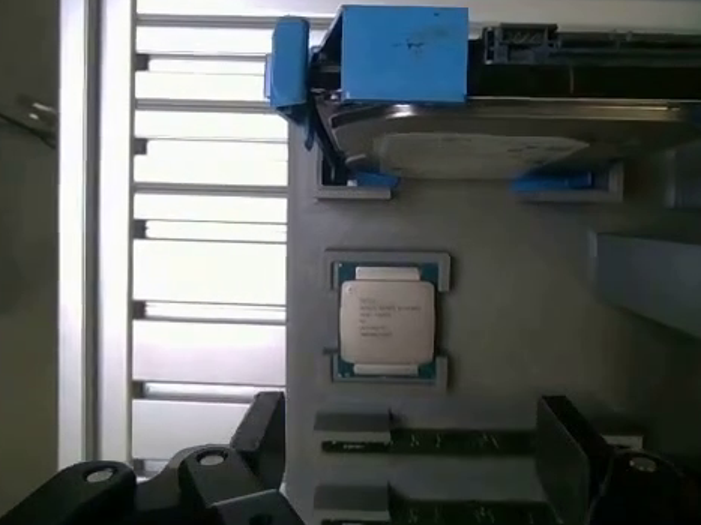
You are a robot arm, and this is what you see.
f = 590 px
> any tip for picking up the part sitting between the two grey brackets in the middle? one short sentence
Grip it gently by its edges and keep off the contacts underneath.
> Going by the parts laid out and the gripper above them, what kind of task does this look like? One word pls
Assembly
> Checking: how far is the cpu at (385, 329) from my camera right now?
0.266 meters
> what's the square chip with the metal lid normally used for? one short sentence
It's a processor that runs a computer's instructions.
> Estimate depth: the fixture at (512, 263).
0.274 meters
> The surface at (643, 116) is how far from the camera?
0.128 meters
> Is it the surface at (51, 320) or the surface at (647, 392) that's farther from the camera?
the surface at (51, 320)
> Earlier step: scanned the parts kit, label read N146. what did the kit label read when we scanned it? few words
It read N146
